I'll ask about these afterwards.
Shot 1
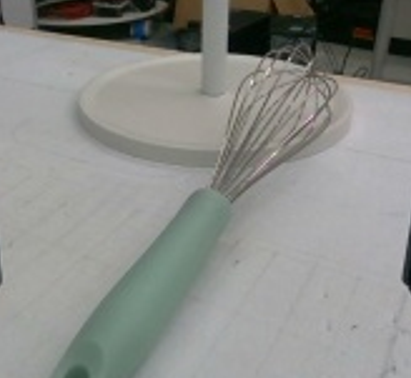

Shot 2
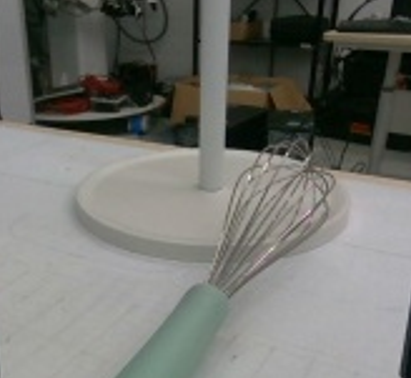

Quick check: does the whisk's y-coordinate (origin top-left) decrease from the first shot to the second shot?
no

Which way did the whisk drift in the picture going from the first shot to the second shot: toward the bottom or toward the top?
toward the bottom

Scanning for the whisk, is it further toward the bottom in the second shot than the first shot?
yes

